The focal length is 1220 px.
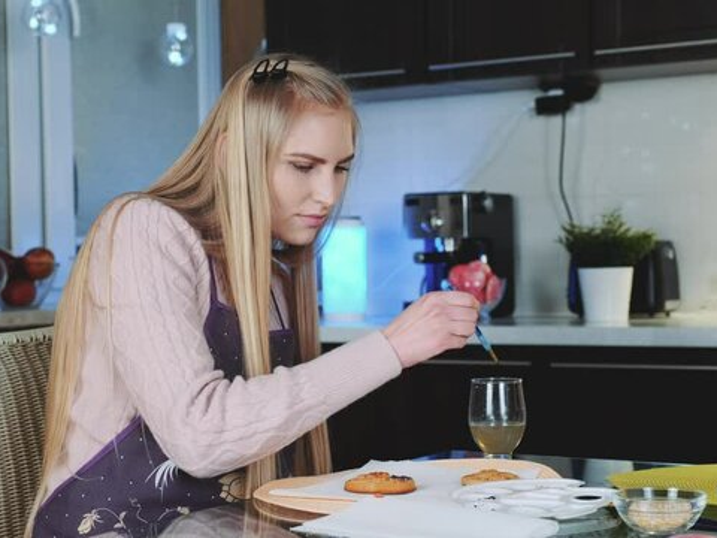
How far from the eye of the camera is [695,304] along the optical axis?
3685mm

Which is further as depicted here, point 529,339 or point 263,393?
point 529,339

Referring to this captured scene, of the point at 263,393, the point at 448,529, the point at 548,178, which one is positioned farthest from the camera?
the point at 548,178

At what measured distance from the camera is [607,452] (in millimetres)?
3243

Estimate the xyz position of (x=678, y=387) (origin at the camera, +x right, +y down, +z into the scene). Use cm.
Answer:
(81, 30, 313)

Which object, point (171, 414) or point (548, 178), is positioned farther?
point (548, 178)

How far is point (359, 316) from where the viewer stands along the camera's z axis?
153 inches

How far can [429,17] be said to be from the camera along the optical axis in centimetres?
373

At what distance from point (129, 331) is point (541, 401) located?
1.96 meters

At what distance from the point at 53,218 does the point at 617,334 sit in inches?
67.0

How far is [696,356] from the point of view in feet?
10.2

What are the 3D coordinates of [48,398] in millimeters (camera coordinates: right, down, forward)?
(-414, 173, 1623)

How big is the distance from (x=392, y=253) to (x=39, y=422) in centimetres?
239

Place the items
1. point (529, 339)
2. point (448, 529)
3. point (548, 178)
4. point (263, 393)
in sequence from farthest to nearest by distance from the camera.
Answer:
point (548, 178) → point (529, 339) → point (263, 393) → point (448, 529)

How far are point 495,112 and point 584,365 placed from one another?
41.2 inches

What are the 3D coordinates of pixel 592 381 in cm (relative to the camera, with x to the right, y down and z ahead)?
(61, 29, 322)

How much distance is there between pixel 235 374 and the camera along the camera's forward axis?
5.50 ft

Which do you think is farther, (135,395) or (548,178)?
(548,178)

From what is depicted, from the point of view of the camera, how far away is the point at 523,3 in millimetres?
3614

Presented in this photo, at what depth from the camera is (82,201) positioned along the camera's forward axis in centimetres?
381

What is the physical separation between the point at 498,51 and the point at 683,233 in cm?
78

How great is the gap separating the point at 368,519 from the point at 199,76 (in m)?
3.25

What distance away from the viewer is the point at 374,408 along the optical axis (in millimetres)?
3490
